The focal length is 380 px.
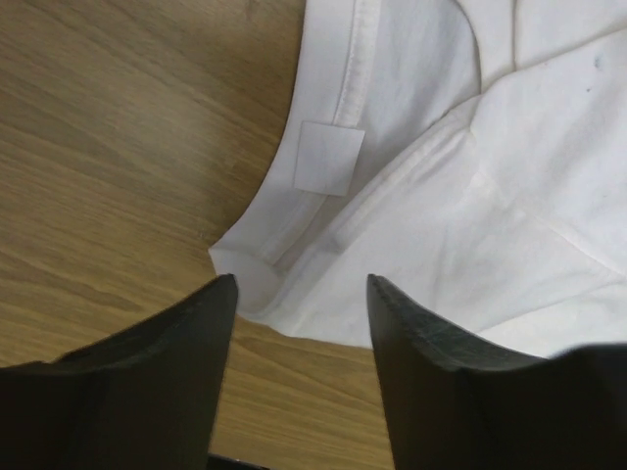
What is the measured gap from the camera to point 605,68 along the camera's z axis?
159mm

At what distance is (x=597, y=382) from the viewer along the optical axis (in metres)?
0.033

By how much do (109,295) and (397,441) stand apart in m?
0.163

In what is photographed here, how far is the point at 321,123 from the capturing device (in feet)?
0.536

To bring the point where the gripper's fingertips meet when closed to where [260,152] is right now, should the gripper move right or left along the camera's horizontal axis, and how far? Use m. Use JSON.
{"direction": "left", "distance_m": 0.019}

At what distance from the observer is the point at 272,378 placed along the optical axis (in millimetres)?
238

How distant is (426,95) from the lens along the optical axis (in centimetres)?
16.2

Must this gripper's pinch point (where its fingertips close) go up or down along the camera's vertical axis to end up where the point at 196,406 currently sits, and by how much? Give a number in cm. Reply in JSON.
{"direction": "down", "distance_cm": 2.8}

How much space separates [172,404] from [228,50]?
12.9 centimetres

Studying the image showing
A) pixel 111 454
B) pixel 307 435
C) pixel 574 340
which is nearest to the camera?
pixel 111 454

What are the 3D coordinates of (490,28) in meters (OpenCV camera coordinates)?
(0.069, -0.083, 0.149)

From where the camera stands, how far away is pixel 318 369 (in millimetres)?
238

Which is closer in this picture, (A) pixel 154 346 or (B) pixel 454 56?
(A) pixel 154 346

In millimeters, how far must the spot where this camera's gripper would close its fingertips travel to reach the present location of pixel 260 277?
37

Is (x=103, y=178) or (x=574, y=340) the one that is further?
(x=574, y=340)

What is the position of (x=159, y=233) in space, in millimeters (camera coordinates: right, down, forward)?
(-75, -3, 183)

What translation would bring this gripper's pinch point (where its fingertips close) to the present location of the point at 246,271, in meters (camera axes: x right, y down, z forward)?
(-0.027, -0.002, 0.031)

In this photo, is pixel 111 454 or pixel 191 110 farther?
pixel 191 110

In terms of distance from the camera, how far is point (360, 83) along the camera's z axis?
0.157 m

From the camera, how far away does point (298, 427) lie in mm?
263

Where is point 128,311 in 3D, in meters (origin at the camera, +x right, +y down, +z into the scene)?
(-0.100, 0.038, 0.203)

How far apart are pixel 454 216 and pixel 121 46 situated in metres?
0.157

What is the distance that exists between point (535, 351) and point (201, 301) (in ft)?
0.722

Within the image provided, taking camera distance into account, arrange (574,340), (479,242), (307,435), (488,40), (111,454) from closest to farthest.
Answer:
(111,454) → (488,40) → (479,242) → (574,340) → (307,435)

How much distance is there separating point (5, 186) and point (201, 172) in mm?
85

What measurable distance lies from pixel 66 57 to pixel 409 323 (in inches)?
6.21

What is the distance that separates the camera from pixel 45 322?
20.1cm
